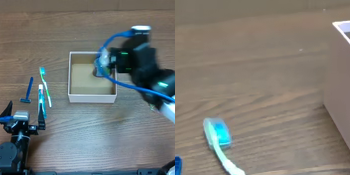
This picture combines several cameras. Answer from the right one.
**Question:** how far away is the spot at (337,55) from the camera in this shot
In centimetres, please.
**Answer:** About 33.5 cm

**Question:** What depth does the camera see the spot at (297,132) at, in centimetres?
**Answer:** About 35.8 cm

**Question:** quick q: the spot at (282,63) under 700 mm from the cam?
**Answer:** Yes

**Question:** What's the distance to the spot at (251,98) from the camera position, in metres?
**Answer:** About 0.403 m

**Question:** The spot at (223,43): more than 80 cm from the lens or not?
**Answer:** No

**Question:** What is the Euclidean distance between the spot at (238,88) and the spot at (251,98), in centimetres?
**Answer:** About 2.9 cm

